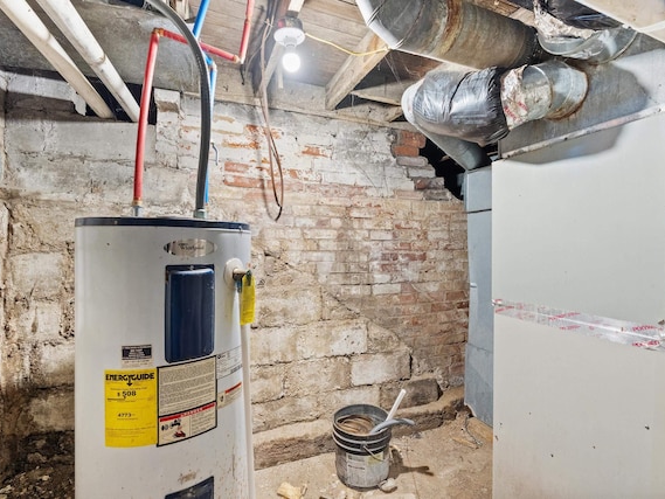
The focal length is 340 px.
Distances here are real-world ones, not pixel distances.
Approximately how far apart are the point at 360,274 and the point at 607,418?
4.78ft

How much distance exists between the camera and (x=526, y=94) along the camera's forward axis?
4.04ft

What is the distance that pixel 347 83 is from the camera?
6.17ft

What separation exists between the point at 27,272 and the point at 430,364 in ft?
8.29

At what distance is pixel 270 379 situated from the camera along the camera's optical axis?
7.08ft

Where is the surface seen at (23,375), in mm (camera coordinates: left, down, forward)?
(1576, 646, 1772)

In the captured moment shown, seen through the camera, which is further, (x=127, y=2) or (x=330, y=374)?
(x=330, y=374)

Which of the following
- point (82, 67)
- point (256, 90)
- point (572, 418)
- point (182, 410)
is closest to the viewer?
point (182, 410)

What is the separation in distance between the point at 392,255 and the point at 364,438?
117cm

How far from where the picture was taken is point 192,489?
1001 millimetres

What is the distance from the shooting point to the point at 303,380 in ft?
7.34

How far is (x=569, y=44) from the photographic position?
114cm

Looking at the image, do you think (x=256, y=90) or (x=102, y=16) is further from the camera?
(x=256, y=90)

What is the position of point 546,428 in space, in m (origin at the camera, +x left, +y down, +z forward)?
(-0.89, 0.75, 1.42)

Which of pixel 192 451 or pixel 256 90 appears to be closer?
pixel 192 451

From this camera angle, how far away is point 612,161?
3.90 feet

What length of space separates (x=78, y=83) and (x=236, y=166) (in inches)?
32.5

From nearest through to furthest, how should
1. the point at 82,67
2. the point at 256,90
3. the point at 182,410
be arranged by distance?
1. the point at 182,410
2. the point at 82,67
3. the point at 256,90

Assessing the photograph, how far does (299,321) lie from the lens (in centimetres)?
222

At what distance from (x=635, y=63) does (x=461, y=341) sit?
2.03 metres

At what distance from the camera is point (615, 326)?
1.18 meters

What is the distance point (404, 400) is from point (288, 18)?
237cm

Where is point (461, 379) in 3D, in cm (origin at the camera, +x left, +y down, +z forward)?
(-101, 102, 267)
